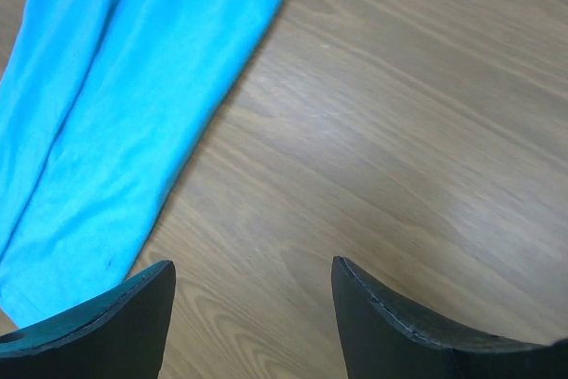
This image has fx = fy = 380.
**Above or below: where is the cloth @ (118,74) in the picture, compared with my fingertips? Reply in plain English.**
In the picture, the cloth @ (118,74) is above the fingertips.

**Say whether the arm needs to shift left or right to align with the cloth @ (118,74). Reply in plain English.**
Looks like left.

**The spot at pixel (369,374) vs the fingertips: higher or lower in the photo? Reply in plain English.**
In the photo, the spot at pixel (369,374) appears lower than the fingertips.

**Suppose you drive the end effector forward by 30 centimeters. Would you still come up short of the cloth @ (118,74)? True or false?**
false

